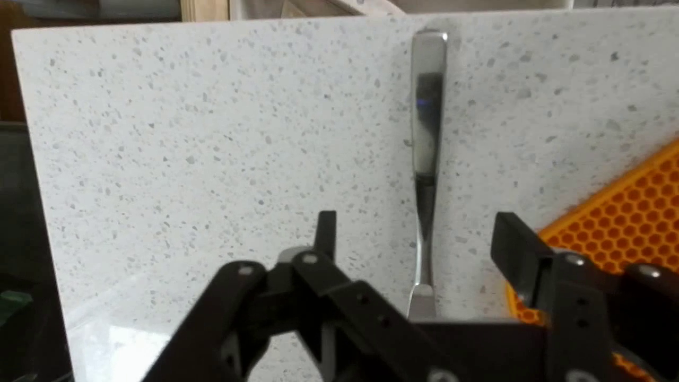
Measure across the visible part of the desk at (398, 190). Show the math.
Physical size ≈ 31.4 cm
Opposite edges: (42, 206), (606, 181)
Size in pixels = √((606 - 42)² + (206 - 181)²) = 565 px
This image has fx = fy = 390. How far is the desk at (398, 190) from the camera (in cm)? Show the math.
Depth = focal length · physical size / size in pixels = 390 · 31.4 / 565 = 21.7 cm
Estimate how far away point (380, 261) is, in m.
0.202
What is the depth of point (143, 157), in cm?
22.1
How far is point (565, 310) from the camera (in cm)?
9.2
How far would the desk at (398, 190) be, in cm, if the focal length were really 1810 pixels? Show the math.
Depth = focal length · physical size / size in pixels = 1810 · 31.4 / 565 = 100.6 cm
